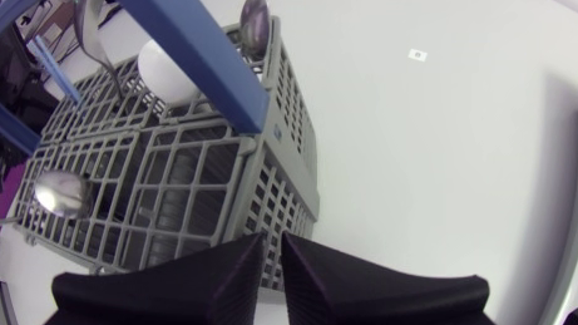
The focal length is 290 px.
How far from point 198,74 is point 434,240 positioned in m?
0.180

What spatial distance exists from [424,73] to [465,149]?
0.090 meters

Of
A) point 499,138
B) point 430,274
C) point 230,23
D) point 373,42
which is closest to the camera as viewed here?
point 430,274

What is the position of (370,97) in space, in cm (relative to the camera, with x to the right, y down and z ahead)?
(7.6, -6.0, 25.3)

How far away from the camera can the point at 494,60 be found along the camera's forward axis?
22.7 cm

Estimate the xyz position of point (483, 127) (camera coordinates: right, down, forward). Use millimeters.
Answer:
(167, -30, 202)

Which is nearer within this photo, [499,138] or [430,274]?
[430,274]

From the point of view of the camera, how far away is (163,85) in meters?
0.137

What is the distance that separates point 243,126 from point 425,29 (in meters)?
0.277

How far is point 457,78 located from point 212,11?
414 millimetres

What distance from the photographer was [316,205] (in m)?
0.198

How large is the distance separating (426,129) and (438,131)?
0.010 meters

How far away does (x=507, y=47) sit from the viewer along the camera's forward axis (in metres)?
0.229

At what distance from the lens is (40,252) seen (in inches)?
12.10

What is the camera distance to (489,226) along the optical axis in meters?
0.166

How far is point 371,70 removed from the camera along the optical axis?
0.267 meters

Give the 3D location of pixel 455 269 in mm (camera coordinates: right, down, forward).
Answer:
(116, 73, 163)

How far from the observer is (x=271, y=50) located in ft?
0.425

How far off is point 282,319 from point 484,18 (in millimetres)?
387

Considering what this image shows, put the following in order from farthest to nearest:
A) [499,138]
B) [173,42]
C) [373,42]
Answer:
[373,42] → [499,138] → [173,42]

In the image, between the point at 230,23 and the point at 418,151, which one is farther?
the point at 230,23

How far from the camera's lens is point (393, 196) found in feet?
0.667

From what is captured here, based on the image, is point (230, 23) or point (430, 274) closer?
point (430, 274)
